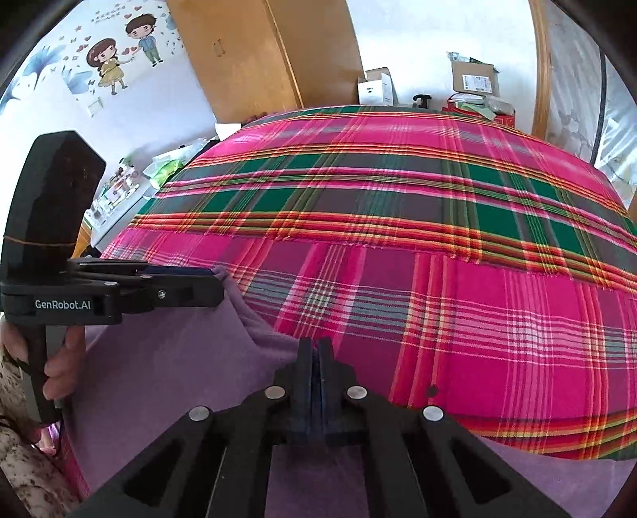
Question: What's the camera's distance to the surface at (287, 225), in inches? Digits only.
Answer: 8.0

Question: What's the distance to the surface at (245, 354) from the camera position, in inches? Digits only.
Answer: 5.0

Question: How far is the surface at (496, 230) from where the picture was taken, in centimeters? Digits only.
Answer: 14.8

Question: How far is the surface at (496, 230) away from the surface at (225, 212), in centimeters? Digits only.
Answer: 25.7

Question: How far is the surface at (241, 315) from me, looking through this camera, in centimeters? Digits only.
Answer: 14.8

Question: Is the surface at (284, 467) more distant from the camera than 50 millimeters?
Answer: Yes.

